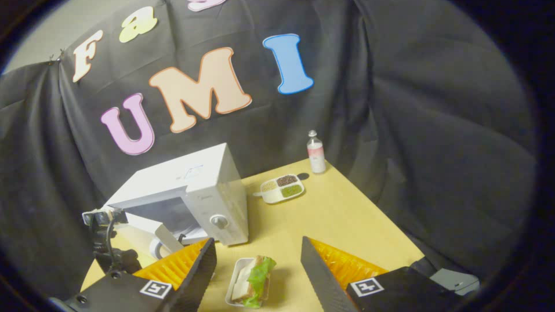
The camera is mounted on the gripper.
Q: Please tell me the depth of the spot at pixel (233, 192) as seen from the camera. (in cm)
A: Around 50.3 cm
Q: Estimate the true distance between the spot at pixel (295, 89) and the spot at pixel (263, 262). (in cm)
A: Around 70.2 cm
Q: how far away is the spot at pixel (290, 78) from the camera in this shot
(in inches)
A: Around 27.6 in
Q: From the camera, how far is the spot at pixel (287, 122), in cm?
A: Around 78.4 cm
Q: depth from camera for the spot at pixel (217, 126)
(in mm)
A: Around 724 mm
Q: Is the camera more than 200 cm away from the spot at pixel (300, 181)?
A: Nope
